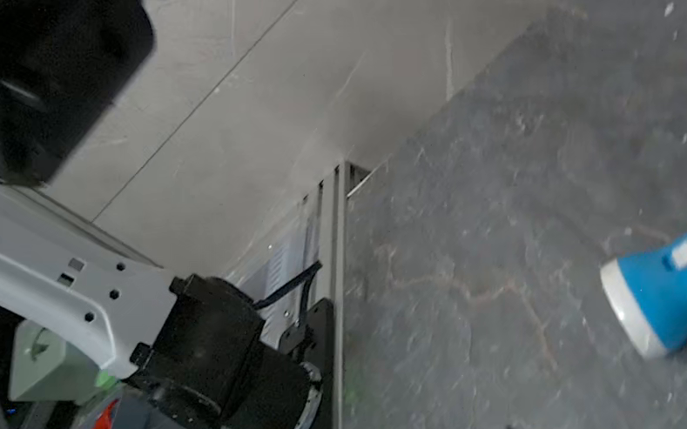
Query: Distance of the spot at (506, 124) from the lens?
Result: 20.4 in.
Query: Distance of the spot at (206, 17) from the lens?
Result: 25.7 in.
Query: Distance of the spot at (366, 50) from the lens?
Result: 26.3 in.
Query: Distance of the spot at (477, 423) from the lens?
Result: 14.6 in.
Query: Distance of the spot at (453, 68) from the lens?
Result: 26.6 in.
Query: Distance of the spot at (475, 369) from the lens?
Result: 15.6 in.
